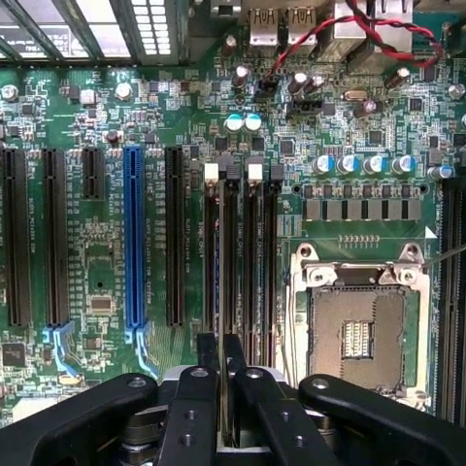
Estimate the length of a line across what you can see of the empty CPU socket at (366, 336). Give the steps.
True span ~ 4.8 cm
Endpoints: (312, 335), (401, 338)
Span in pixels = sqrt((401 - 312)**2 + (338 - 335)**2) = 89 px
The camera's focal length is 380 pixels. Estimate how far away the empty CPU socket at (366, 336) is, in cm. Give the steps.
Distance from the camera = focal length * true span / span in pixels = 380 * 4.8 / 89 = 20.5 cm
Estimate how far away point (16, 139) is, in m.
0.196
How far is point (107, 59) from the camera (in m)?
0.188
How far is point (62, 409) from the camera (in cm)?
8.9
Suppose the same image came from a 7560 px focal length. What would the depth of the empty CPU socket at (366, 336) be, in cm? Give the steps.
Distance from the camera = focal length * true span / span in pixels = 7560 * 4.8 / 89 = 407.7 cm
